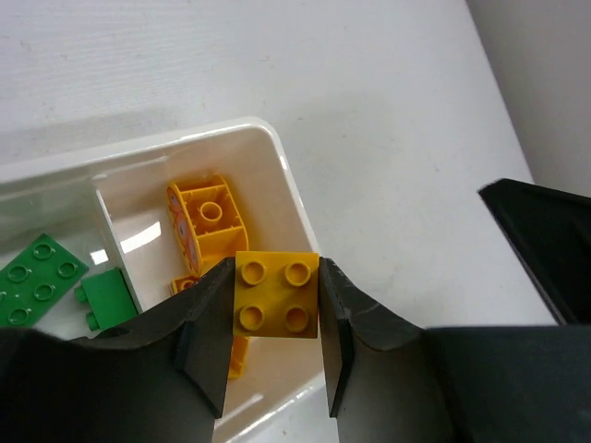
Compared with the fingertips, the green brick at (43, 271) sits off to the side by 13.5 cm to the left.
From the fingertips, the distance to the yellow lego at (275, 285) comes to 1.5 cm.
